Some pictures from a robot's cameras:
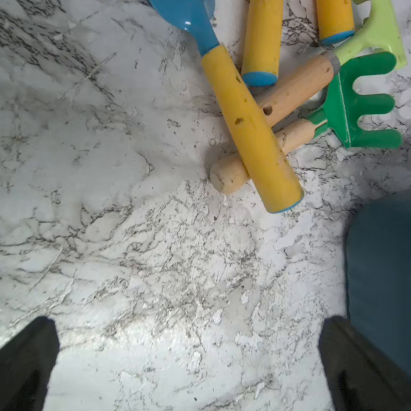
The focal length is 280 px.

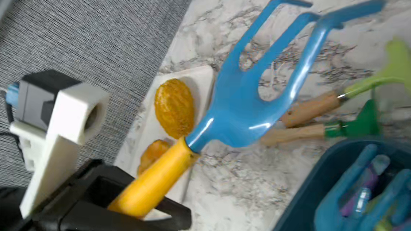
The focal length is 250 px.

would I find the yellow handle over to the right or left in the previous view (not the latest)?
right
